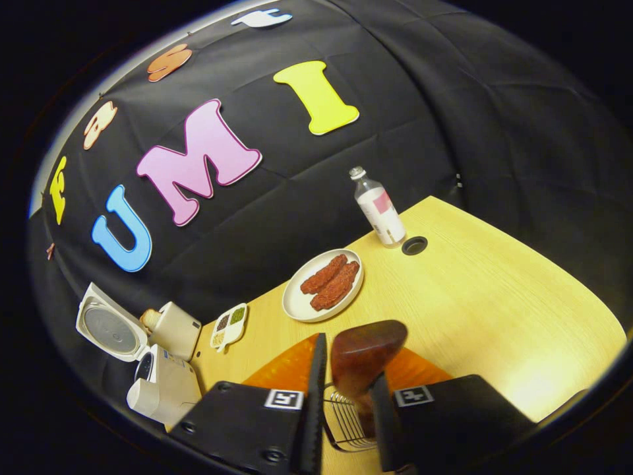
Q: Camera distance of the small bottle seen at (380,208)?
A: 37.8 cm
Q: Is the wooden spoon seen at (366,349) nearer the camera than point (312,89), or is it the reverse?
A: the wooden spoon seen at (366,349)
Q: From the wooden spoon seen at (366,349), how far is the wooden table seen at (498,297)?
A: 25.5 cm
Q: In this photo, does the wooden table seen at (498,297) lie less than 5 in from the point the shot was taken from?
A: no
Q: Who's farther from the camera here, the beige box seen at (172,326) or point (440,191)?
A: point (440,191)
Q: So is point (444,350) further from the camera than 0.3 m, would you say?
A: no
